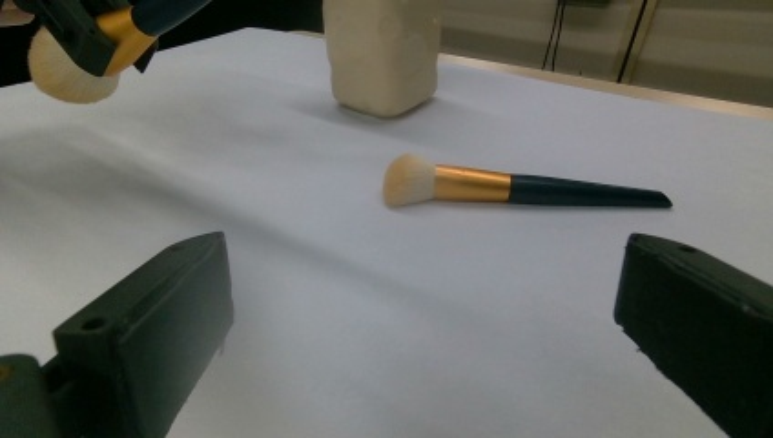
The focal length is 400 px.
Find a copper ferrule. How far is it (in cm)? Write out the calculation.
Position in the image: (462, 183)
Endpoints: (434, 182), (509, 185)
Size in pixels = √((509 − 434)² + (185 − 182)²) = 75 px
Actual size ≈ 4.6 cm
Depth = focal length × actual size ÷ size in pixels = 400 × 4.6 ÷ 75 = 24.5 cm
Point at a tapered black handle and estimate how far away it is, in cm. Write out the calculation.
Position in the image: (538, 190)
Endpoints: (511, 189), (664, 196)
Size in pixels = √((664 − 511)² + (196 − 189)²) = 153 px
Actual size ≈ 9.2 cm
Depth = focal length × actual size ÷ size in pixels = 400 × 9.2 ÷ 153 = 24.1 cm
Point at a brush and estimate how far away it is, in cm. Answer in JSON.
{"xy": [420, 181], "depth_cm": 24.1}
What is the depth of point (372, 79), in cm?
32.9
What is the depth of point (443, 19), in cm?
151.8
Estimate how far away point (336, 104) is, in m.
0.385
